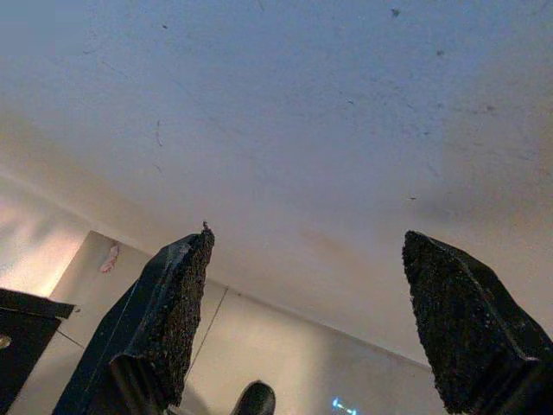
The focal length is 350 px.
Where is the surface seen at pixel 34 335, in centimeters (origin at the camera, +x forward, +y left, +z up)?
(88.1, 61.1, -33.3)

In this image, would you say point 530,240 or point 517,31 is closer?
point 517,31

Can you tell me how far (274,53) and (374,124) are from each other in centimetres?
3.3

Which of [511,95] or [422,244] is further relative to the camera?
[422,244]

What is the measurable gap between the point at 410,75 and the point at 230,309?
74.1 cm

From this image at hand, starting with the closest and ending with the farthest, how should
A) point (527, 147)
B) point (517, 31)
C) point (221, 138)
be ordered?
1. point (517, 31)
2. point (527, 147)
3. point (221, 138)

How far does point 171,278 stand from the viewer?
80 millimetres

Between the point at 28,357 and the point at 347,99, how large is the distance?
1096 millimetres

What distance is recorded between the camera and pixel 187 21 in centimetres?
8.9

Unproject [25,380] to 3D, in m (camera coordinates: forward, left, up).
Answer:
(0.879, 0.631, -0.446)

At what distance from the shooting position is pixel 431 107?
0.083 meters

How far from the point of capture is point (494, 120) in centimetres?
7.9

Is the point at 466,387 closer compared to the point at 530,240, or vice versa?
the point at 466,387

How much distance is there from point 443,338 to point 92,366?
0.257 feet

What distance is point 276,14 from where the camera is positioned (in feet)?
0.249

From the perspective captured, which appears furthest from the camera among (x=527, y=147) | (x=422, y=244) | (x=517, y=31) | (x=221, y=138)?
(x=221, y=138)

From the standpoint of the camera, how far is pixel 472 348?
0.075m

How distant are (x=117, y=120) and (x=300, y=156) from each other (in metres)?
0.094

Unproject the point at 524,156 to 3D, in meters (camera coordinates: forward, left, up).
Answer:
(0.085, -0.061, 0.012)

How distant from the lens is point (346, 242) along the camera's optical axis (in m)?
0.178

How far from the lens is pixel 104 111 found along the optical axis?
16.0 cm

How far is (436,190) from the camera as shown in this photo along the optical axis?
110 millimetres

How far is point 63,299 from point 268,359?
0.608 m
